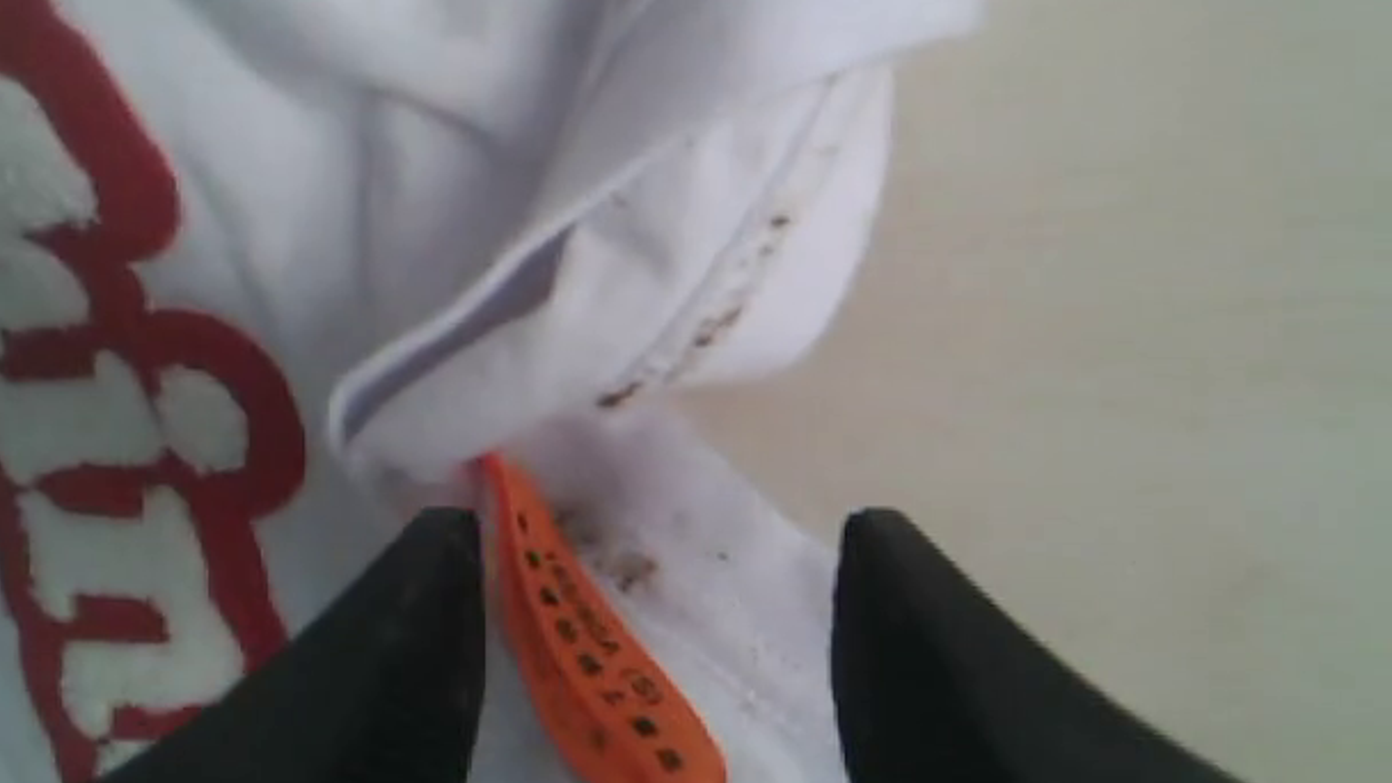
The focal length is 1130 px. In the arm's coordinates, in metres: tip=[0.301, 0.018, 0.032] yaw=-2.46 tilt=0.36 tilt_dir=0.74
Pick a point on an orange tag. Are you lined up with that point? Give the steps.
Orange tag: at (617, 736)
Going straight down, the gripper lands at: (758, 392)
Error right in the picture ≈ -0.001 m
Error up in the picture ≈ -0.015 m
Picture right, in the arm's axes = (cos(yaw), sin(yaw)) = (cos(-2.46), sin(-2.46)) = (-0.777, -0.630)
Picture up, in the arm's axes = (-sin(yaw), cos(yaw)) = (0.630, -0.777)
Move = error right × picture right + error up × picture up = -0.001 × (-0.777, -0.630) + (-0.015) × (0.630, -0.777) = (-0.009, 0.012) m
Target = tip + move = (0.301, 0.018) + (-0.009, 0.012) = (0.292, 0.030) m
Length of the move = √((-0.009)² + 0.012²) = 0.015 m
Lined up (within 0.02 m)? 0.015 < 0.02, so yes
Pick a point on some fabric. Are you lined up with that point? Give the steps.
Fabric: at (392, 122)
Going straight down, the gripper lands at: (758, 392)
Error right in the picture ≈ -0.050 m
Error up in the picture ≈ 0.037 m
Picture right, in the arm's axes = (cos(yaw), sin(yaw)) = (cos(-2.46), sin(-2.46)) = (-0.777, -0.630)
Picture up, in the arm's axes = (-sin(yaw), cos(yaw)) = (0.630, -0.777)
Move = error right × picture right + error up × picture up = -0.050 × (-0.777, -0.630) + 0.037 × (0.630, -0.777) = (0.062, 0.003) m
Target = tip + move = (0.301, 0.018) + (0.062, 0.003) = (0.363, 0.021) m
Length of the move = √(0.062² + 0.003²) = 0.062 m
Lined up (within 0.02 m)? 0.062 ≥ 0.02, so no
